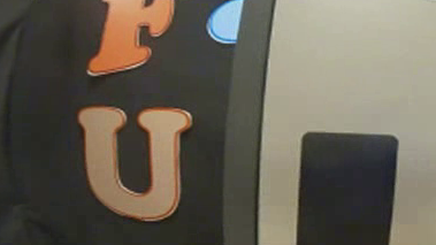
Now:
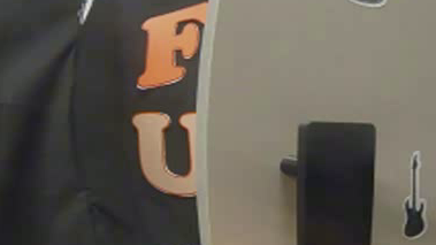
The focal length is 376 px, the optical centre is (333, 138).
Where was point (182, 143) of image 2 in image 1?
[141, 149]
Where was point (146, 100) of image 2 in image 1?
[98, 91]
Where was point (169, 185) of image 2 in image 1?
[123, 205]
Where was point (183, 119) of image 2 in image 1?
[143, 117]
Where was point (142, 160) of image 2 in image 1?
[88, 169]
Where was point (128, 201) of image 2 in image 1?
[75, 220]
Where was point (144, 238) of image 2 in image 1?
out of view
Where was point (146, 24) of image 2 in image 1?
out of view
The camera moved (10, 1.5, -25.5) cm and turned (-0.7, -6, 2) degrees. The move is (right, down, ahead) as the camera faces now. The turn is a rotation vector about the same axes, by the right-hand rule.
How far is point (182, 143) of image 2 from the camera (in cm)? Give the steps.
Match in image 1: (141, 149)
Lens distortion: too large to triangulate
Estimated depth ≈ 110.5 cm
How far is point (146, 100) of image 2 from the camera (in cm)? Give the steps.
Match in image 1: (98, 91)
Lens distortion: too large to triangulate
Estimated depth ≈ 115.6 cm
